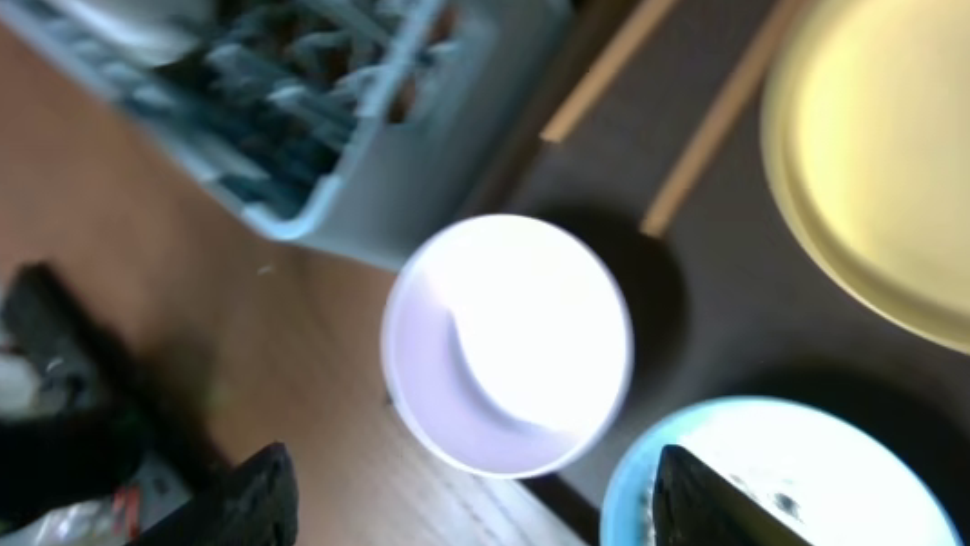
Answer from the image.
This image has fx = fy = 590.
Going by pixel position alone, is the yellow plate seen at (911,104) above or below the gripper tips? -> Above.
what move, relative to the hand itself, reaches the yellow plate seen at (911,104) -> Right 18cm / up 4cm / forward 18cm.
